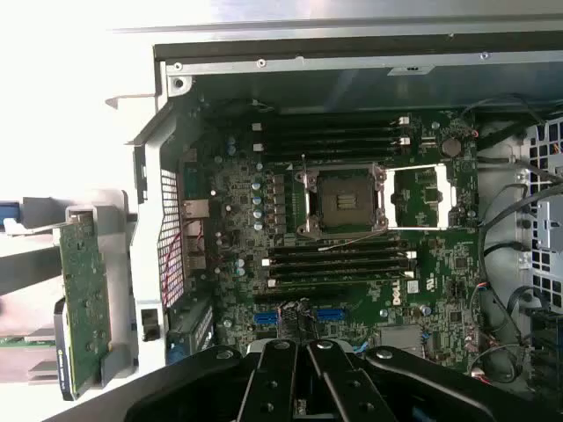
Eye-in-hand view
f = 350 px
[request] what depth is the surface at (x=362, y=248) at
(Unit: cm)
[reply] 36.1 cm
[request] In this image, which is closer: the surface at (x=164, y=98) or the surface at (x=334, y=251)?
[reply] the surface at (x=164, y=98)
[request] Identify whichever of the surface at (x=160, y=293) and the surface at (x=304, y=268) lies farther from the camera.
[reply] the surface at (x=304, y=268)
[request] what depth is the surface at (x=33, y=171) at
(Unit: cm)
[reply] 36.9 cm
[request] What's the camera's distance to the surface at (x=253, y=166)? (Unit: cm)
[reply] 35.7 cm
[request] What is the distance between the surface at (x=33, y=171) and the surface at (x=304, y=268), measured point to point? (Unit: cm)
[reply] 30.9 cm
